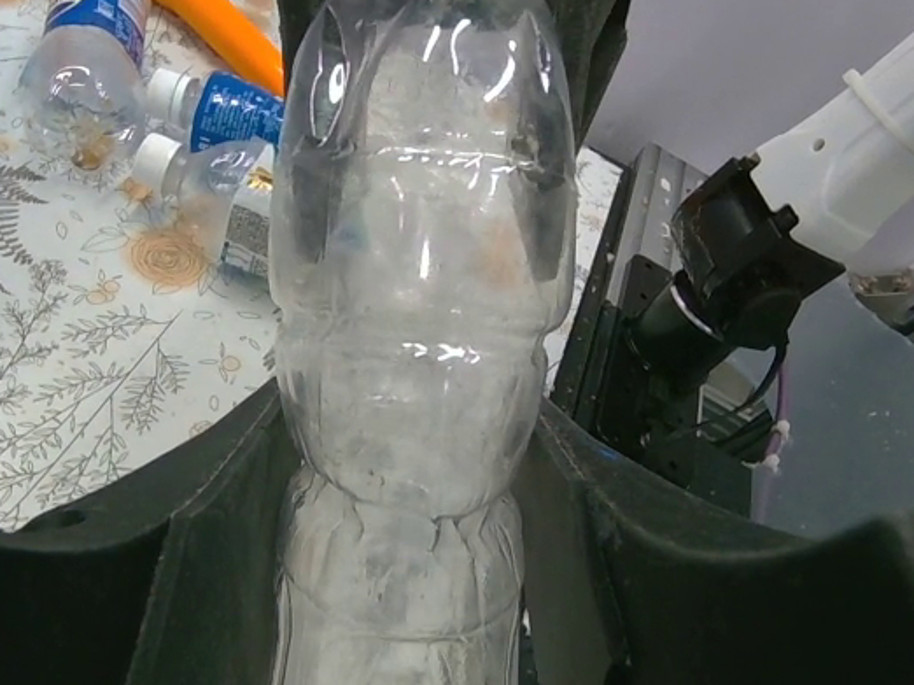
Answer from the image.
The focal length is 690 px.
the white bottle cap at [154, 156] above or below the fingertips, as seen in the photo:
above
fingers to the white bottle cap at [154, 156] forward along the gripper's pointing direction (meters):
0.219
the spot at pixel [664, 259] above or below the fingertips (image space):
above
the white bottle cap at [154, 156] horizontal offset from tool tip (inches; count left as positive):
5.5
